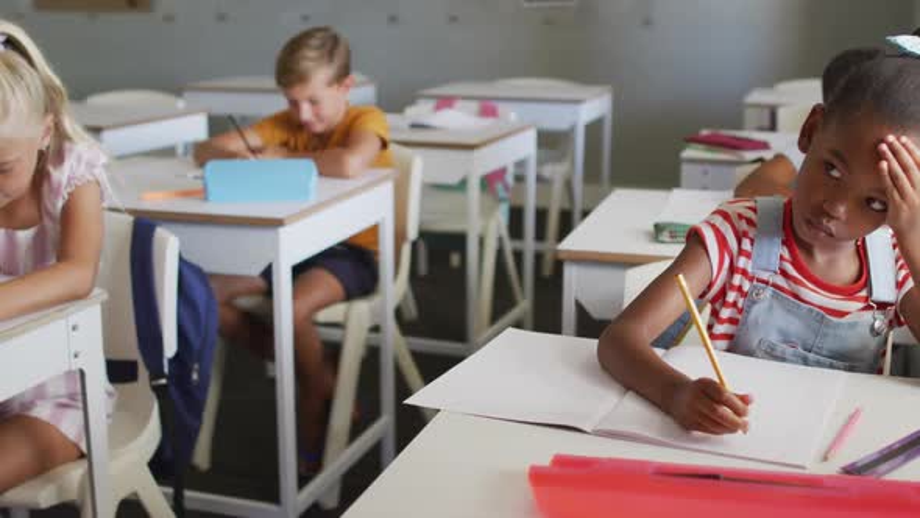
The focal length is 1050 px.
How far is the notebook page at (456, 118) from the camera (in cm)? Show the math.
Edges: (406, 119), (496, 119)
Real size ~ 29.0 cm
Apparent size = 496 - 406 = 90 px
Distance from the camera = focal length * real size / apparent size = 1050 * 29.0 / 90 = 338.3 cm
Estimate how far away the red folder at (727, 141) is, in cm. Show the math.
Edges: (690, 135), (770, 149)
Real size ~ 22.3 cm
Apparent size = sqrt((770 - 690)**2 + (149 - 135)**2) = 81 px
Distance from the camera = focal length * real size / apparent size = 1050 * 22.3 / 81 = 289.1 cm
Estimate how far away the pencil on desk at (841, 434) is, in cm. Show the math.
Edges: (860, 408), (823, 462)
Real size ~ 5.8 cm
Apparent size = sqrt((860 - 823)**2 + (462 - 408)**2) = 65 px
Distance from the camera = focal length * real size / apparent size = 1050 * 5.8 / 65 = 93.7 cm
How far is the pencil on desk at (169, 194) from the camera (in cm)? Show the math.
Edges: (141, 195), (204, 193)
Real size ~ 13.2 cm
Apparent size = sqrt((204 - 141)**2 + (195 - 193)**2) = 63 px
Distance from the camera = focal length * real size / apparent size = 1050 * 13.2 / 63 = 220.0 cm
